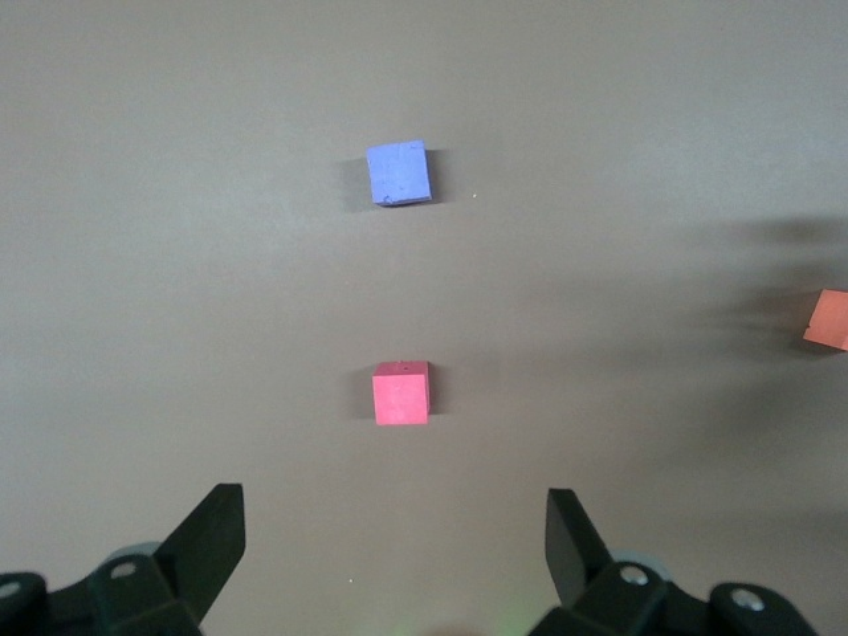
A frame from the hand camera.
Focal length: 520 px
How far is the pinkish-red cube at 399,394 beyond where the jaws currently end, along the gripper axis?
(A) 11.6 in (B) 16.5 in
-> (B) 16.5 in
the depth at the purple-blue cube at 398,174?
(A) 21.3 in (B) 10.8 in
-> (A) 21.3 in
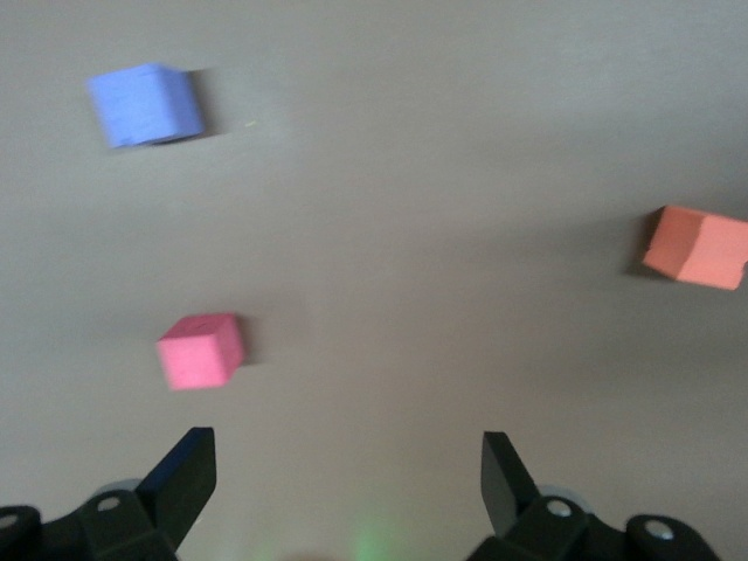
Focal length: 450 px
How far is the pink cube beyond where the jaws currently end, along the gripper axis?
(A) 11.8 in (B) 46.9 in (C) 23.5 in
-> (A) 11.8 in
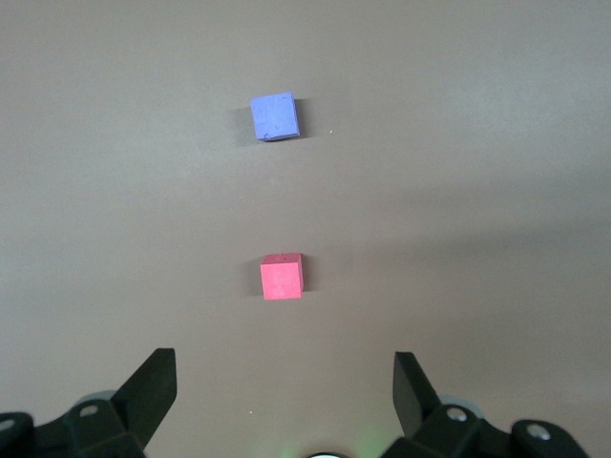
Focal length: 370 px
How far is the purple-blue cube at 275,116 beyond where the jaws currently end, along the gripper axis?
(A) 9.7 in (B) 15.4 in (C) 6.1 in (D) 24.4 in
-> (B) 15.4 in
